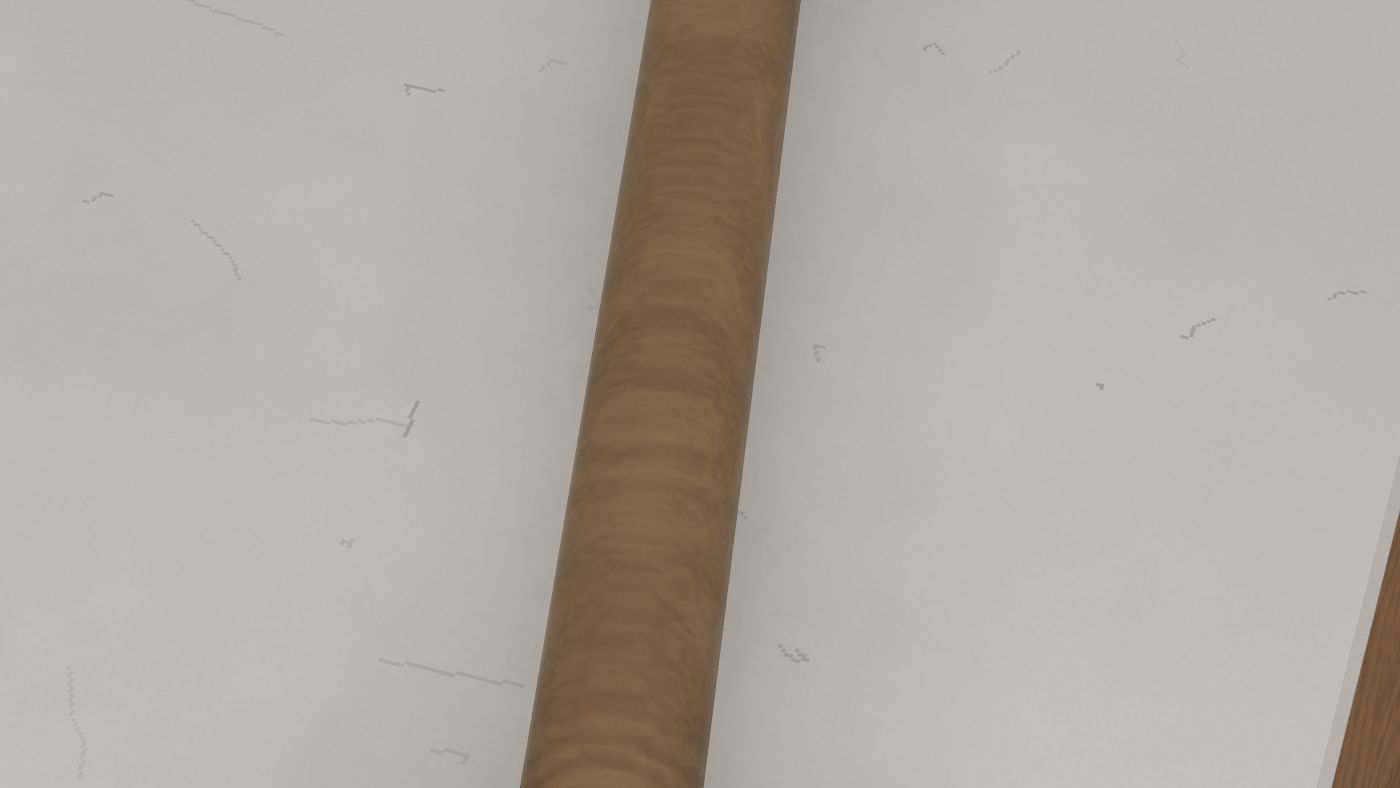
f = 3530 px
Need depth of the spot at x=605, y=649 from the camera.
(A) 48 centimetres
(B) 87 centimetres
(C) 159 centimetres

A

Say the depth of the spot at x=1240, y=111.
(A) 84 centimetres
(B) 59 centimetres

B

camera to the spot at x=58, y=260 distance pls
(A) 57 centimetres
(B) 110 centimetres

A

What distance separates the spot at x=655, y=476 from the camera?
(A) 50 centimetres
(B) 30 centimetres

A

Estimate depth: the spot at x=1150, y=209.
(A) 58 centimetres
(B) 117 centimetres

A

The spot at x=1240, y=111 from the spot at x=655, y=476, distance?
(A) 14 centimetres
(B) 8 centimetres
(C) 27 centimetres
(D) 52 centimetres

A

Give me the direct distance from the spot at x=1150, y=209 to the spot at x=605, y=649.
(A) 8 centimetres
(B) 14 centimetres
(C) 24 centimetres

B

